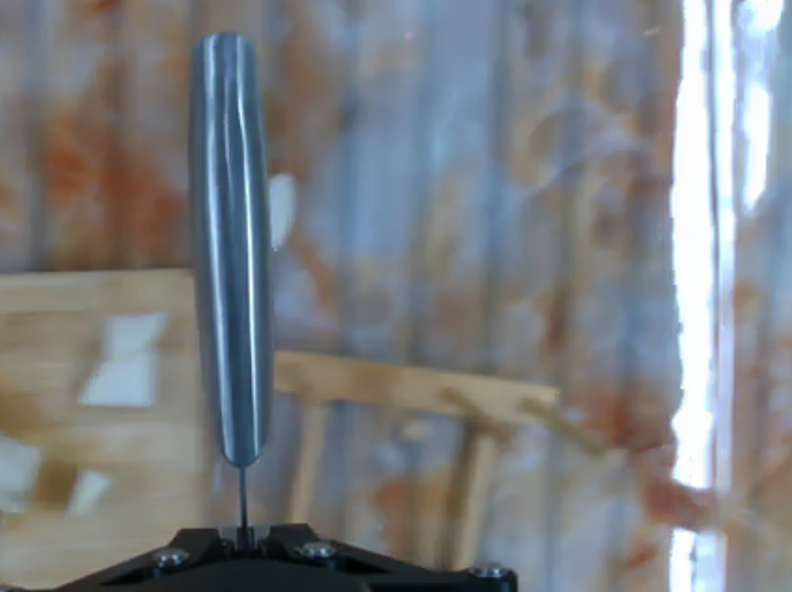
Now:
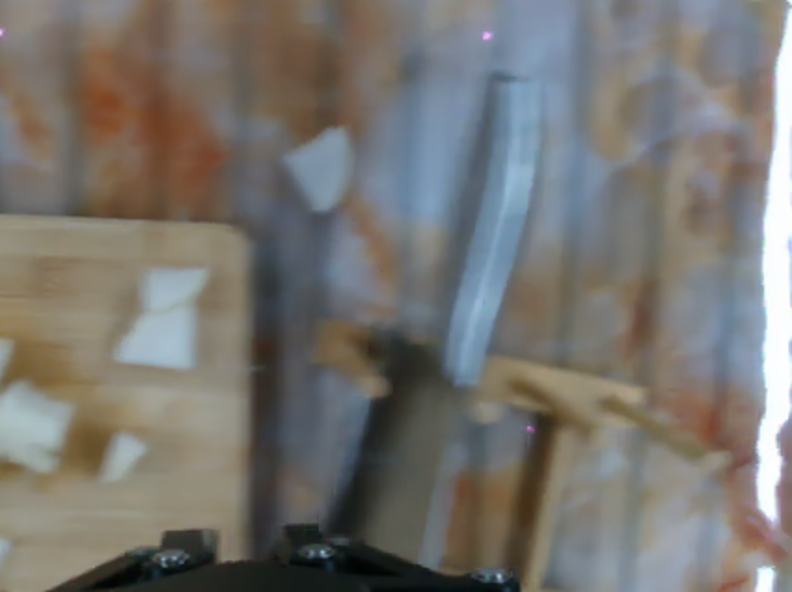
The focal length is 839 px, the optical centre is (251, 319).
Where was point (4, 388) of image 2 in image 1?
out of view
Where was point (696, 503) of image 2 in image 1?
[607, 488]
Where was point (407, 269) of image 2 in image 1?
[345, 297]
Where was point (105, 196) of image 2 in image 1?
[63, 251]
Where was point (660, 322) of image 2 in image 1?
[573, 328]
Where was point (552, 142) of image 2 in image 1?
[466, 174]
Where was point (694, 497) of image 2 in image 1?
[605, 483]
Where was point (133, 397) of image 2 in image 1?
[97, 436]
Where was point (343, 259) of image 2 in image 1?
[287, 293]
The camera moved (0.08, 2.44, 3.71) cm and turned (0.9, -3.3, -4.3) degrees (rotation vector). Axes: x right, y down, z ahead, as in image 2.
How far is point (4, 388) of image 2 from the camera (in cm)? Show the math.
Same point in image 1: out of view, so can't triangulate
Depth ≈ 38.8 cm
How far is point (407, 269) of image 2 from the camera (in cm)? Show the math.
Same point in image 1: (345, 297)
Lens distortion: small
Without the rotation = (345, 297) rotated by (-0.9, 3.3, 4.3) degrees = (395, 319)
Disparity in y = 319 - 269 = 50 px
Pixels from centre = 319 - 319 = 0 px
Depth = (focal length × move down - pixels from centre × move ahead) / disparity = (839 × 2.44 - 0 × 3.71) / 50 = (2047.16 - 0) / 50 = 2047.16 / 50 = 40.9 cm
